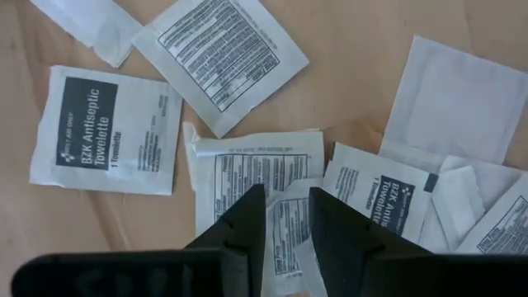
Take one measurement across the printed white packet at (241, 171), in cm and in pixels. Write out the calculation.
Real size ~ 6.0 cm
Endpoints: (191, 178), (323, 162)
Size in pixels = sqrt((323 - 191)**2 + (178 - 162)**2) = 133 px
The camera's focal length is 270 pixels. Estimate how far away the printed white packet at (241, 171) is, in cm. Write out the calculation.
Distance = focal length * real size / size in pixels = 270 * 6.0 / 133 = 12.2 cm
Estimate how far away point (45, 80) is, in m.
0.111
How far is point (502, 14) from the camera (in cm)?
12.7
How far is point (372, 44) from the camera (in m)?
0.123
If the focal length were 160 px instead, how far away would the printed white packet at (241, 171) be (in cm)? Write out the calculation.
Distance = focal length * real size / size in pixels = 160 * 6.0 / 133 = 7.2 cm
